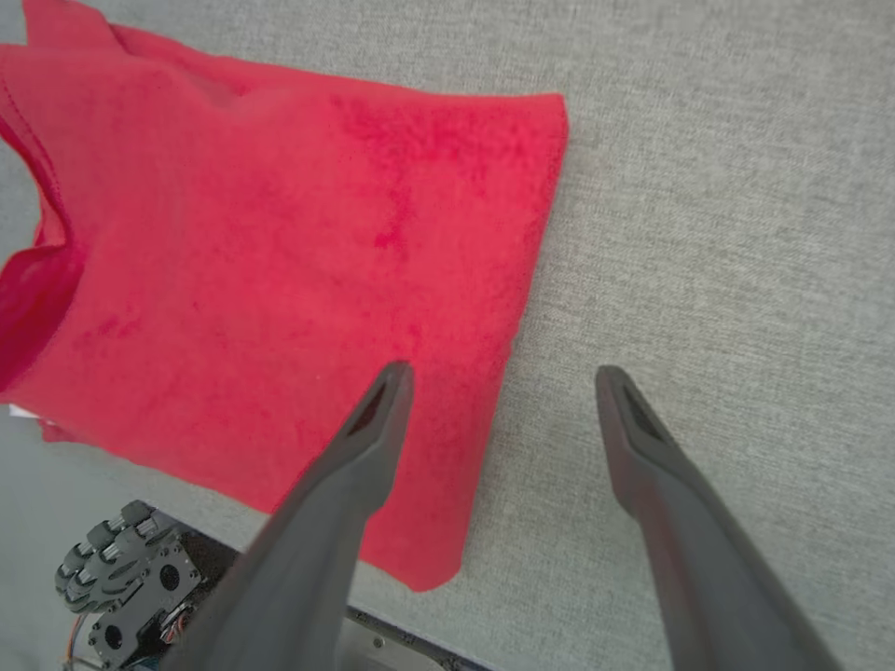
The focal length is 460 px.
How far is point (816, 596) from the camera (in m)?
0.132
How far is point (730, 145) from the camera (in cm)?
13.6
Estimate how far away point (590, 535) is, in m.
0.149
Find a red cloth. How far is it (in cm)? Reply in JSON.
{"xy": [294, 212], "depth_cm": 14.5}
